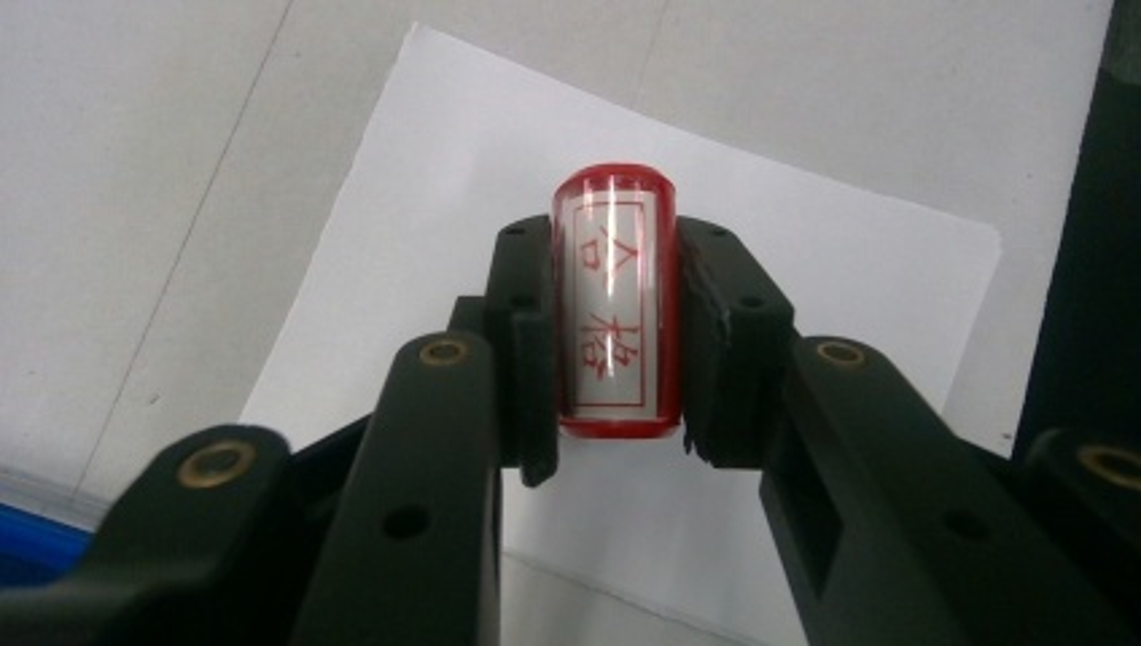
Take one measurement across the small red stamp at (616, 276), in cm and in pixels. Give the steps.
Real span ≈ 4.6 cm
Edge pixels: (616, 165), (616, 437)
Span in pixels = 437 - 165 = 272 px
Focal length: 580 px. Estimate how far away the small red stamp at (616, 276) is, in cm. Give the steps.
Depth = focal length · real span / span in pixels = 580 · 4.6 / 272 = 9.8 cm
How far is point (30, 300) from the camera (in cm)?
13.7
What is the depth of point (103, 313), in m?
0.14
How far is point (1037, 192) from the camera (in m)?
0.14
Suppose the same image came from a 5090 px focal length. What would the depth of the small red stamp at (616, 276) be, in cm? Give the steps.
Depth = focal length · real span / span in pixels = 5090 · 4.6 / 272 = 86.1 cm
